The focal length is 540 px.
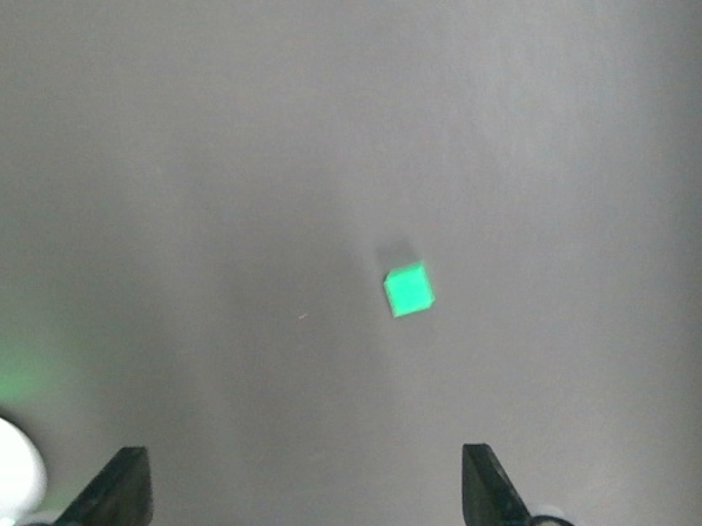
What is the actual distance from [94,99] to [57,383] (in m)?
0.324

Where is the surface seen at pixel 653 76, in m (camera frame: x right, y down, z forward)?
(0.258, -0.159, 0.461)

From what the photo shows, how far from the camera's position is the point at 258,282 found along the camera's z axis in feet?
1.801

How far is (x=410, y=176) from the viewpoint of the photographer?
0.507 meters

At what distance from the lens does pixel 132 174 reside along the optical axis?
1.791 feet

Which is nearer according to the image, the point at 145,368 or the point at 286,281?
the point at 286,281

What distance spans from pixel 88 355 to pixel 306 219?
0.300 meters

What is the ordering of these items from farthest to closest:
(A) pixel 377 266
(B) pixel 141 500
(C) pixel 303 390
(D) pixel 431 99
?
1. (C) pixel 303 390
2. (A) pixel 377 266
3. (D) pixel 431 99
4. (B) pixel 141 500

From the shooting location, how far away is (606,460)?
1.743ft

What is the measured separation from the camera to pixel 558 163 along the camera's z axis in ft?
1.593

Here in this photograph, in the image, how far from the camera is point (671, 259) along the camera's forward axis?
48.7 centimetres

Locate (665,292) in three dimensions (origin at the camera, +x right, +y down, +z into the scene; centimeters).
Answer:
(29.0, 2.7, 49.3)

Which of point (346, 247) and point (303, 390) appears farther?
point (303, 390)

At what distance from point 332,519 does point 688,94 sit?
54.7 centimetres

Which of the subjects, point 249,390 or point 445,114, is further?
point 249,390

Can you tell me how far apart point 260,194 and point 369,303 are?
0.153 meters

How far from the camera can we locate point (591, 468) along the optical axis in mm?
535

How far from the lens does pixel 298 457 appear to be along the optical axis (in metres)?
0.581

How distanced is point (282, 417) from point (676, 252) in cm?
41.9

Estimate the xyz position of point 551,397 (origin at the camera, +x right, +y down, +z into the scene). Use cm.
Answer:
(19.8, 13.3, 52.7)

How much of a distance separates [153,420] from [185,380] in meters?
0.067

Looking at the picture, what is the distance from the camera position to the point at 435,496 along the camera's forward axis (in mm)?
566

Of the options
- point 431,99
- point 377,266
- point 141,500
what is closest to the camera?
point 141,500
